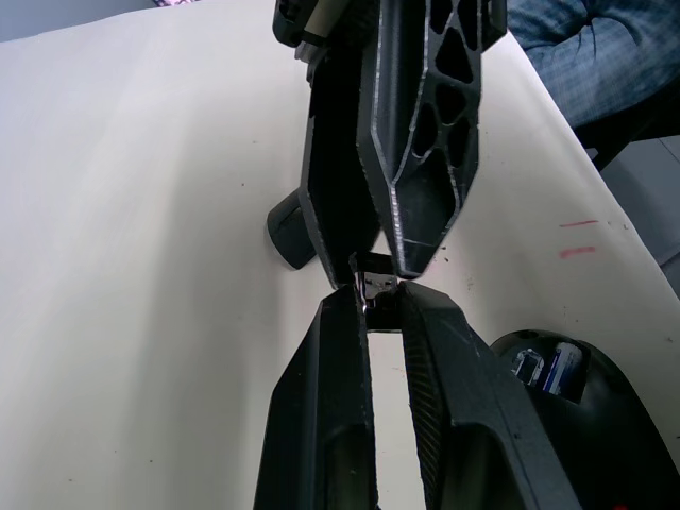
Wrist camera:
How far is pixel (x=289, y=236) from me, looking through this camera (m)?
Answer:
0.268 m
Is pixel (x=51, y=324) at less than 0.5 m from the camera? Write 1 for yes and 0 for no.
Answer:
1
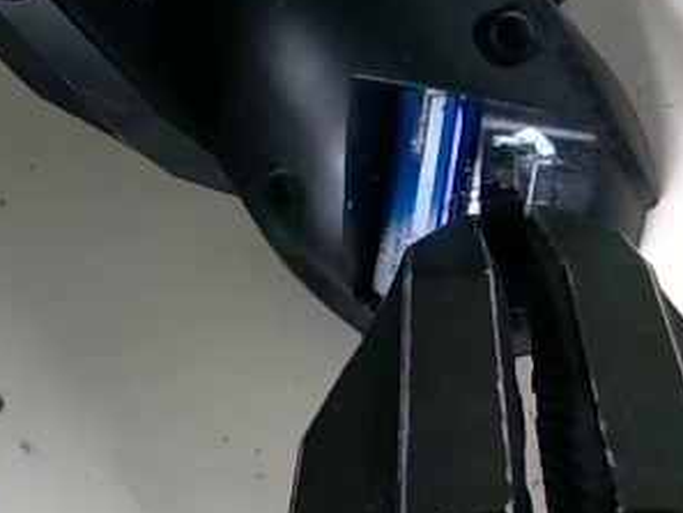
How far is pixel (x=311, y=72) from me, looking through this camera (m)?
Answer:
0.128 m
Is pixel (x=19, y=447) at less than 0.073 m from the camera? Write 1 for yes and 0 for no.
Answer:
0
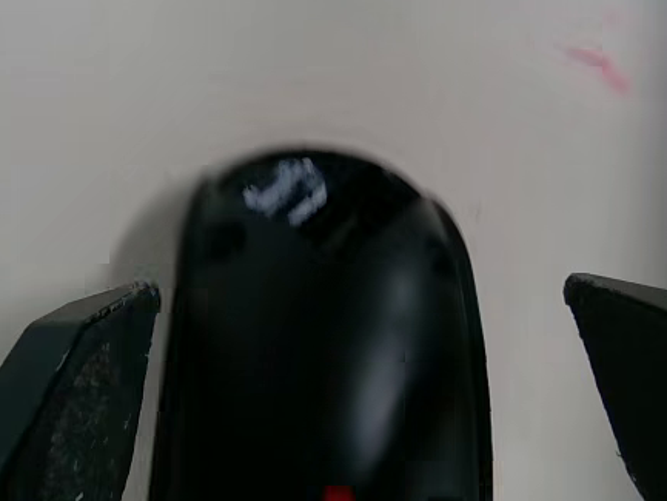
How far is pixel (x=661, y=424) from me, looking through this camera (m)?
Answer:
0.075 m
Is pixel (x=422, y=202) at less than 0.3 m from the camera? Write 1 for yes and 0 for no.
Answer:
1
